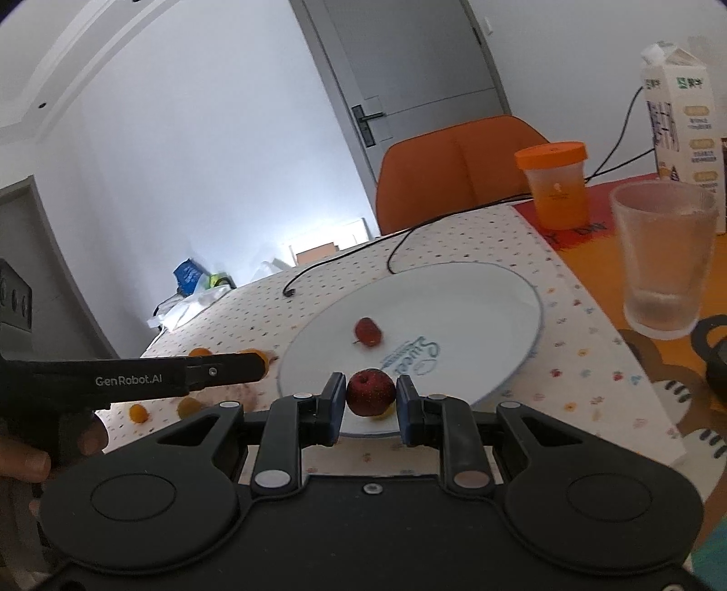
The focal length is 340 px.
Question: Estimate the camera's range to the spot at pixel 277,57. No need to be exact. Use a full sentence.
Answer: The estimated depth of the spot at pixel 277,57 from the camera is 1.4 meters.

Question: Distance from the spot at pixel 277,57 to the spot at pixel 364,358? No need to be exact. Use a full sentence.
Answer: The spot at pixel 364,358 and the spot at pixel 277,57 sit about 1.8 meters from each other.

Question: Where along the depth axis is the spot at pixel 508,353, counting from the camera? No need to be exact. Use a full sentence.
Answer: Seen from the camera, the spot at pixel 508,353 lies at a depth of 0.2 meters.

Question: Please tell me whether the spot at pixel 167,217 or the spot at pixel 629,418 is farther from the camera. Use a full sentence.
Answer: Comparing how far the spot at pixel 167,217 and the spot at pixel 629,418 are from the camera, the farther is the spot at pixel 167,217.

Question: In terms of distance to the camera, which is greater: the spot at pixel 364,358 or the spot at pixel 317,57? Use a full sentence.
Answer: Of the pair the spot at pixel 364,358 and the spot at pixel 317,57, the one farther out is the spot at pixel 317,57.

